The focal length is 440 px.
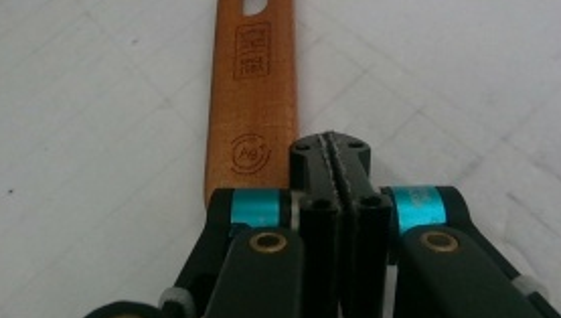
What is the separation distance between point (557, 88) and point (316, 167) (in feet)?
0.234

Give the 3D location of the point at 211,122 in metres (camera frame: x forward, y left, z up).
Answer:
(0.108, 0.017, 0.009)

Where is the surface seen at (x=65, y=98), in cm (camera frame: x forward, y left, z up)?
(14.7, 7.2, 2.0)

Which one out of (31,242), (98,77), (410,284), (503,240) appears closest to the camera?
(410,284)

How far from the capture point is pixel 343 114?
0.121 meters

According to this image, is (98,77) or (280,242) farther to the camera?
(98,77)

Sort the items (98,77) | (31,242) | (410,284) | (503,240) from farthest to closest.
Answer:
(98,77)
(31,242)
(503,240)
(410,284)

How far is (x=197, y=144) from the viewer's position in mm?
128

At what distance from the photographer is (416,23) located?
129 mm

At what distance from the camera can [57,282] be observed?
11.8 centimetres

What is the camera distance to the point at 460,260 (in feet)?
0.205

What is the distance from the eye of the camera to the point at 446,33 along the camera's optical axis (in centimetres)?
12.6

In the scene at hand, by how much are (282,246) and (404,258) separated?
0.019 meters

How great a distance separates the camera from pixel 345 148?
0.296 feet

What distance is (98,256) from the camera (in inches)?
4.69

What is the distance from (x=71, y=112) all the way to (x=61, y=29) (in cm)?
4.0

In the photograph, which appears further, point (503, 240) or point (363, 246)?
point (503, 240)

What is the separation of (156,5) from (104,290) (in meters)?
0.099

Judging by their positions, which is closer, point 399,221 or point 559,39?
point 399,221

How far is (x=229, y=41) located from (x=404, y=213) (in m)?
0.074

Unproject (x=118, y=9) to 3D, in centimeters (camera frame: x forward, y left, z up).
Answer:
(16.1, 6.0, 5.5)

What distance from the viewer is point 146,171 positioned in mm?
128

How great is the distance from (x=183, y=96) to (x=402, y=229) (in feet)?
0.280
